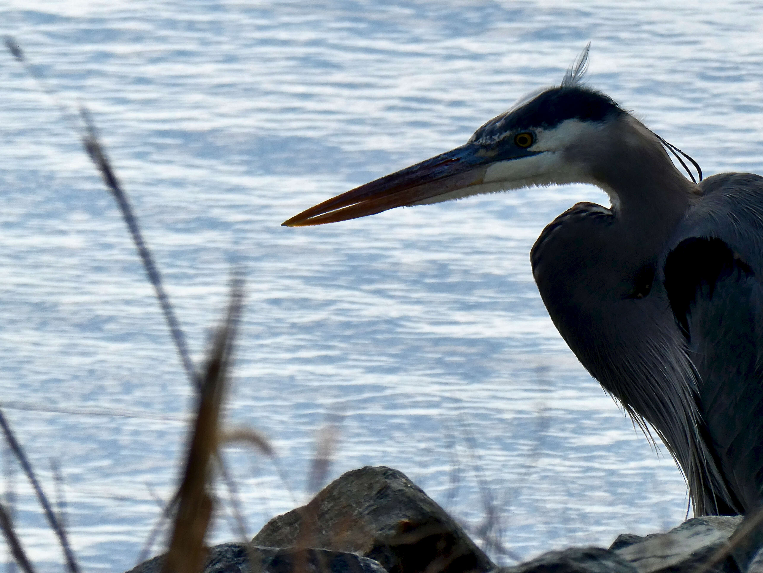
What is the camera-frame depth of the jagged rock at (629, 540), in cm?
1416.2
